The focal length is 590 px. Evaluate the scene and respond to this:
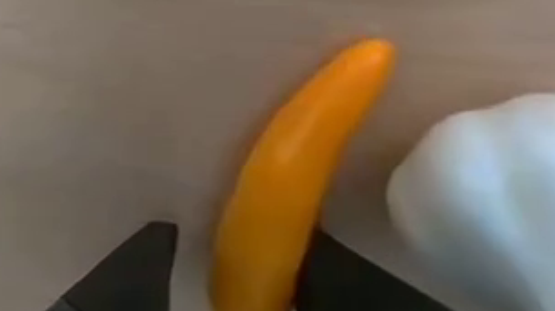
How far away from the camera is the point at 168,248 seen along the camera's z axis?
0.309 feet

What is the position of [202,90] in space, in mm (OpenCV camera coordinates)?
(-11, -9, 84)

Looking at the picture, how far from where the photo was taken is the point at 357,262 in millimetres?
91

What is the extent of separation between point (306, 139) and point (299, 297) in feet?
0.098

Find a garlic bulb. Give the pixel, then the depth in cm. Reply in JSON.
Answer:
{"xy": [541, 206], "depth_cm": 8.3}

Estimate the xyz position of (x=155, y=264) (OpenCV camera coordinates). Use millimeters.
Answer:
(-18, 16, 85)

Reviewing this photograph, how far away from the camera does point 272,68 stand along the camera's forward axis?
0.275 feet

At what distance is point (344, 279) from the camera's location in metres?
0.086

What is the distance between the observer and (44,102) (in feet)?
0.271

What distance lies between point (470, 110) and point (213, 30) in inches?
1.54

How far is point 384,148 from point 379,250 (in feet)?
0.071

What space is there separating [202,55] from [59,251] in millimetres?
45

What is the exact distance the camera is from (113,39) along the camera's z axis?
79 mm

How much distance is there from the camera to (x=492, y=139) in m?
0.083

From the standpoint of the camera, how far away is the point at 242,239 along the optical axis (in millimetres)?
91
